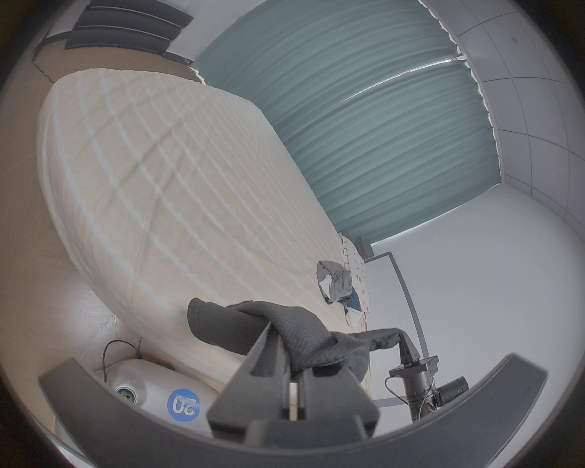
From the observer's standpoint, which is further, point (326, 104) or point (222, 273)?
point (326, 104)

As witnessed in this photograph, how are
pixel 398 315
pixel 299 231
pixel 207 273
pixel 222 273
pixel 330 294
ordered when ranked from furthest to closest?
pixel 398 315, pixel 299 231, pixel 330 294, pixel 222 273, pixel 207 273

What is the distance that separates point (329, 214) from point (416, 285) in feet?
4.040

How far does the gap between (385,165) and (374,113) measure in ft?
1.840

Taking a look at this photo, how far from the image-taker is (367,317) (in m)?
1.203

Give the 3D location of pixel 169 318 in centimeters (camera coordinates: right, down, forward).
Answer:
(-21.7, 15.1, 21.5)

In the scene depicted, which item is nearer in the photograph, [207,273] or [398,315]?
[207,273]

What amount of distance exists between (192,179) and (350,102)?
1674mm

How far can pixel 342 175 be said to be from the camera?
5.365 feet

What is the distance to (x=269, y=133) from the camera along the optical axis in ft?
3.584

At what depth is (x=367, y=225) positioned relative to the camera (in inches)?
74.41

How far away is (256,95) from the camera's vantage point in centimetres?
133.6

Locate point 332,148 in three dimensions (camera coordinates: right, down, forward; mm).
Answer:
(431, -897, 1509)

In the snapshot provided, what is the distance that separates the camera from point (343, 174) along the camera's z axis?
1.630 m

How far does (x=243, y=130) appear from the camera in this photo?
2.394 ft

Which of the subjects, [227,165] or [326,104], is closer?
[227,165]

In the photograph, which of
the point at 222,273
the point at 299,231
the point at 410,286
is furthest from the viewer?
the point at 410,286

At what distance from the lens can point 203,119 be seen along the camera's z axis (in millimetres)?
470

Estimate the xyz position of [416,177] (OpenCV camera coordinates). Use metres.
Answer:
(1.409, -0.635, 1.441)

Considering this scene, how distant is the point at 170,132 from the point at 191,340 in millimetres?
520

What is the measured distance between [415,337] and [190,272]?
139.8 centimetres

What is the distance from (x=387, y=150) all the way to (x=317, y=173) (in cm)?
79.8

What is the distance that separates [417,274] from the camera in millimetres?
1230
